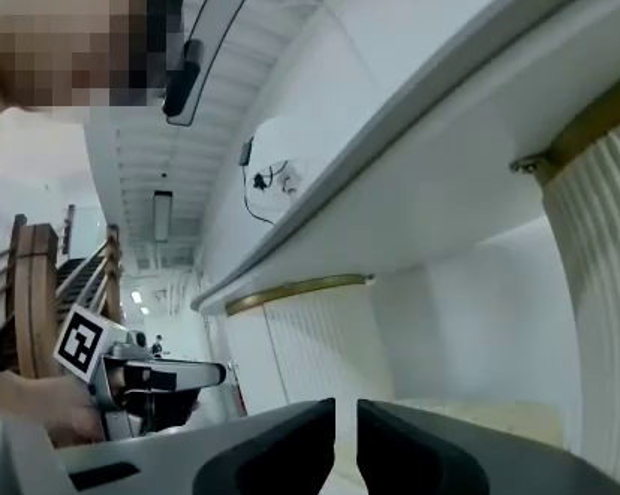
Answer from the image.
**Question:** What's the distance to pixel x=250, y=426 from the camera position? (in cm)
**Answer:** 6.7

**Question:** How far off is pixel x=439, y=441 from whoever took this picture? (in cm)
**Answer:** 5.0

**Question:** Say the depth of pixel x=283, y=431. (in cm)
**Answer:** 6.4

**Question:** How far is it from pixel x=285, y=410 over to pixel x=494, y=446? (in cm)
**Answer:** 8.3

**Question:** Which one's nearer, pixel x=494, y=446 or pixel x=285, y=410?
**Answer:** pixel x=494, y=446

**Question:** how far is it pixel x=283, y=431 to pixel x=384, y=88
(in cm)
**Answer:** 104.4

